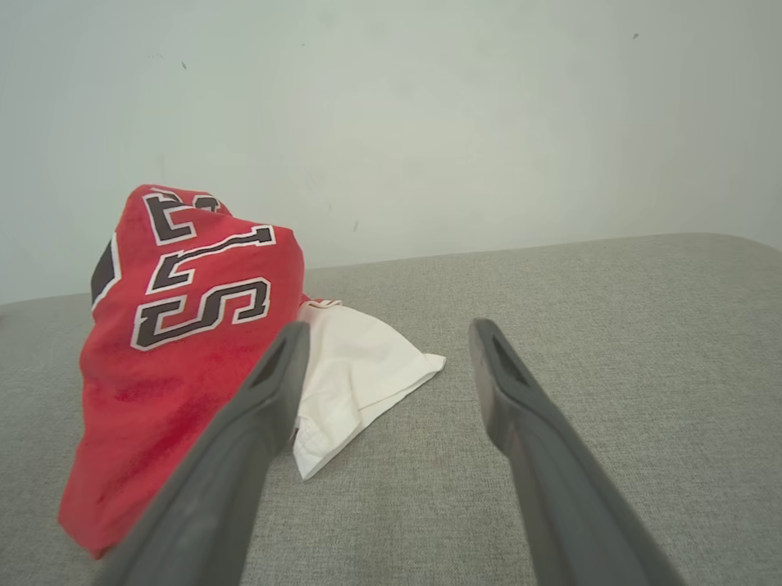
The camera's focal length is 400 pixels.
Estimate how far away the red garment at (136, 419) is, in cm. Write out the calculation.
Actual size ~ 17.9 cm
Edge pixels: (80, 543), (231, 216)
Size in pixels = sqrt((231 - 80)**2 + (543 - 216)**2) = 360 px
Depth = focal length * actual size / size in pixels = 400 * 17.9 / 360 = 19.9 cm
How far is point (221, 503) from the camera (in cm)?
6.3
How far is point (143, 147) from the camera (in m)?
0.58
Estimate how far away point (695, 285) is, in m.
0.34
